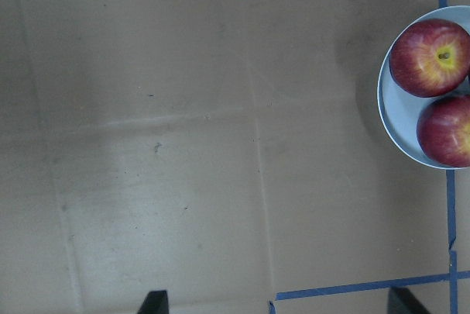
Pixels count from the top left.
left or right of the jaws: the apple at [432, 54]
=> It's right for the apple at [432, 54].
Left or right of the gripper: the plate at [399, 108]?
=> Should be right.
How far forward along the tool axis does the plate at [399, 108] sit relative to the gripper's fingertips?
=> 27.3 centimetres more.
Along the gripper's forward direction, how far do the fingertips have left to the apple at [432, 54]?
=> 20.9 centimetres or so.
